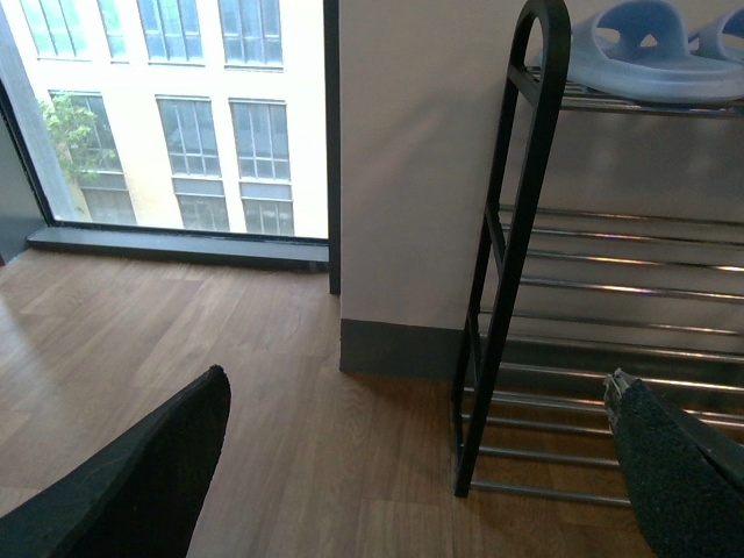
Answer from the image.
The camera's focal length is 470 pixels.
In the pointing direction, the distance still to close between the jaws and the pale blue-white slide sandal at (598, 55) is 13.7in.
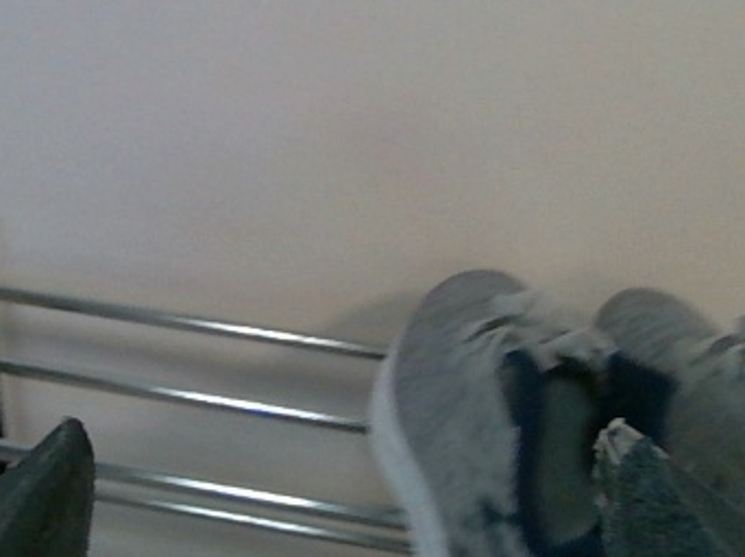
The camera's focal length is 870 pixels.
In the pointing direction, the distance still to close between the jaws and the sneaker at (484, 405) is 7.0in.
